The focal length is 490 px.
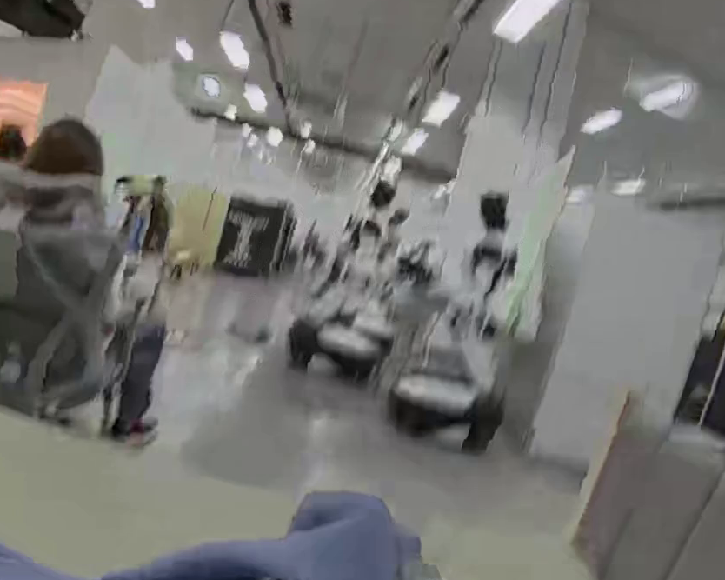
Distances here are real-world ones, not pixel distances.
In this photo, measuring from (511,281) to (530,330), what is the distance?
0.408 metres

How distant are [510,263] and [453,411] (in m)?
0.925

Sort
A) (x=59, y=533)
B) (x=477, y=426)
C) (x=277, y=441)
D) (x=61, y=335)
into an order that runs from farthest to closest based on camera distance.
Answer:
(x=477, y=426), (x=277, y=441), (x=61, y=335), (x=59, y=533)

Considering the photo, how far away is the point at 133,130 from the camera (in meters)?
6.524

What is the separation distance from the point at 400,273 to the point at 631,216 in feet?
5.379

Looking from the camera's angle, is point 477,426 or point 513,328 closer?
point 477,426

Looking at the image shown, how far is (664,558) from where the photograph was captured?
0.672 m

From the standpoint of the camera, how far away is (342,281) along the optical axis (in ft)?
12.651

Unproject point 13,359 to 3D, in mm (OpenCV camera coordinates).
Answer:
(-915, 159, 1079)

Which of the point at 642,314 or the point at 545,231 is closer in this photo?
the point at 642,314

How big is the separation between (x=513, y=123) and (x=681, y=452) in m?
5.553

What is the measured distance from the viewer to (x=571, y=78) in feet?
18.029

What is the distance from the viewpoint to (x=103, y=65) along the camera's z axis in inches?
227.65

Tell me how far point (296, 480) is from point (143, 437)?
2.192 ft

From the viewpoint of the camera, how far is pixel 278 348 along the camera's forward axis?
13.830 feet

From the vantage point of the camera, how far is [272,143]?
737.5 centimetres

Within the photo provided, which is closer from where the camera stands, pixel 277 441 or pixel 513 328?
pixel 277 441

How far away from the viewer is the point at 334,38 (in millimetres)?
7468

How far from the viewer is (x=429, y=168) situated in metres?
7.267

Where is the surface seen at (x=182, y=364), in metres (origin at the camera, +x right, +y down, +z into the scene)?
(-1.182, 0.475, 3.086)

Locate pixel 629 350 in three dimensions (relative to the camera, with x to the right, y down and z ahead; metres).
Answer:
(1.690, 0.348, 2.818)

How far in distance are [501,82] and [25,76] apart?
21.315ft

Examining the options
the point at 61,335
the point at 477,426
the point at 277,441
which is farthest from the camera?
the point at 477,426
